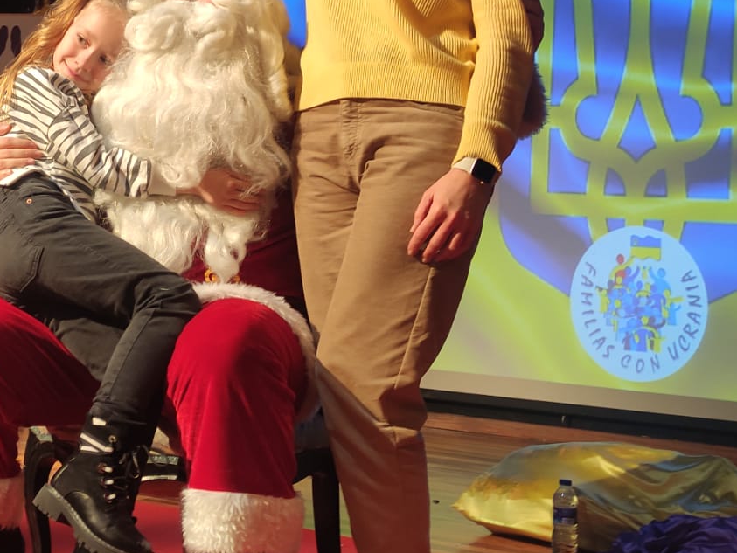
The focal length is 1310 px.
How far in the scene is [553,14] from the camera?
4461 millimetres

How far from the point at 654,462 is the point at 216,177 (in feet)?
5.70

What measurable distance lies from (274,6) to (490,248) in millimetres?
2556

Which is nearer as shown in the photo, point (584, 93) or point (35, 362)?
point (35, 362)

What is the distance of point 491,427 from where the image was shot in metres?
4.68

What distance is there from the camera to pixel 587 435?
445 centimetres

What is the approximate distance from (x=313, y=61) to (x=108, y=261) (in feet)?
1.42

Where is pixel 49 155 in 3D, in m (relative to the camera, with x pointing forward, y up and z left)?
(2.08, 0.19, 0.51)

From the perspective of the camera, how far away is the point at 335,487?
2.08 metres

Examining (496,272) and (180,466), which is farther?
(496,272)

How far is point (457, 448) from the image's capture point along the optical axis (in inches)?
169

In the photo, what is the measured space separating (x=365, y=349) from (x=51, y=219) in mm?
522

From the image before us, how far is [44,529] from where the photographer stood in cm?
229

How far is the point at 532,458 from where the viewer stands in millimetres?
3355

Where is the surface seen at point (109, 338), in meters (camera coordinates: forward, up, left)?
(1.96, -0.09, 0.39)

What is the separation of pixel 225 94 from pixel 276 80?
0.40ft

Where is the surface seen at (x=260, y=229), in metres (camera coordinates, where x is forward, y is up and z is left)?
(2.08, 0.07, 0.17)

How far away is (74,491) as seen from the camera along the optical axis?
69.1 inches

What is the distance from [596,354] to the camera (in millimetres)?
4494
